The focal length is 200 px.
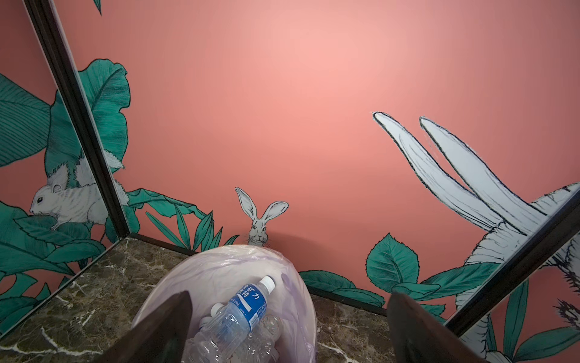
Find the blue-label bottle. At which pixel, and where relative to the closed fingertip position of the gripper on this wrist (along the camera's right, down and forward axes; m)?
(242, 313), offset (-0.081, 0.163, 0.275)

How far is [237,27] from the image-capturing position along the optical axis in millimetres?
424

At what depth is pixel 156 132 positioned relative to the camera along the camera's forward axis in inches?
22.77

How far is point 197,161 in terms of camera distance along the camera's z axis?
594mm

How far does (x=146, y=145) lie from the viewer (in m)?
0.607

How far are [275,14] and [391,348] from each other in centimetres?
82.8

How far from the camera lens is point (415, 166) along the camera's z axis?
47.3 centimetres

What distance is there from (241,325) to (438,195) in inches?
20.06

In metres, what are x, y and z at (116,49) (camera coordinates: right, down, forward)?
(-0.416, -0.316, 0.495)

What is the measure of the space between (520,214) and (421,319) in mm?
618

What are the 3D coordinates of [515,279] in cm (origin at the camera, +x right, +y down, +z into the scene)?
(56.2, 20.8, 49.9)

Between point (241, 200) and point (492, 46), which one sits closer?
point (492, 46)

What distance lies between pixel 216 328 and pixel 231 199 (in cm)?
34.0

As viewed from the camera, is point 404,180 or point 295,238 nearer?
point 404,180

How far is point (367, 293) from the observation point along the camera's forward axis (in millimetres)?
683

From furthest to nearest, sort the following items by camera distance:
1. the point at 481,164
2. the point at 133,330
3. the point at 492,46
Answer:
the point at 481,164
the point at 492,46
the point at 133,330

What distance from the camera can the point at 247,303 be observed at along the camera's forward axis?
0.378 m

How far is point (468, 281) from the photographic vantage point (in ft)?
1.870
